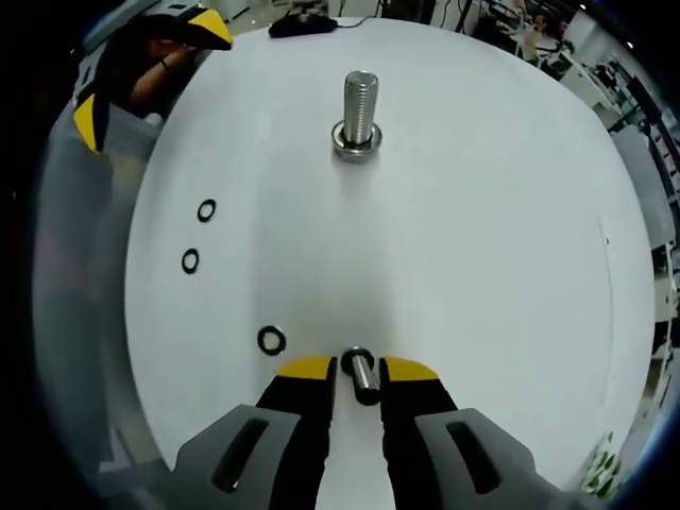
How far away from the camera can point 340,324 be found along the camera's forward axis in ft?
0.431

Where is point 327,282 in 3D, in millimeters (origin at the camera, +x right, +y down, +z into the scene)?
(-12, 13, 136)

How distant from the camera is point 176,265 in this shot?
13.6 centimetres

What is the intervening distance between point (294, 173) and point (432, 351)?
0.153 meters

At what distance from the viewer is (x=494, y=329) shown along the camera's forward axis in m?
0.131

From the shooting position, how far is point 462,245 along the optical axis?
0.143 metres

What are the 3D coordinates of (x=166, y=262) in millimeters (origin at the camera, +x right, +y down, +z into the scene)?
(-143, 2, 136)

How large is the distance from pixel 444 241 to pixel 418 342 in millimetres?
69

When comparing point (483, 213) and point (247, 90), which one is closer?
point (483, 213)

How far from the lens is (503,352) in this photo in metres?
0.128

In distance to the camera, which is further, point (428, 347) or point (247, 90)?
point (247, 90)

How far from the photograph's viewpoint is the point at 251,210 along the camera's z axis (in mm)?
145

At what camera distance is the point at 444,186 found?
0.498ft

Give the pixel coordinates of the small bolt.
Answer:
(361,375)

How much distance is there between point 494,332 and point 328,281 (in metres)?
0.123

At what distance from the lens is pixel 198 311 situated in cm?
13.0

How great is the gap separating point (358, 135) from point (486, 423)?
160 mm

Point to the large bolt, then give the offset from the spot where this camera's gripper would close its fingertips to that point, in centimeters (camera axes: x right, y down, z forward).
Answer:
(359, 112), offset (0.3, -14.8, -1.4)
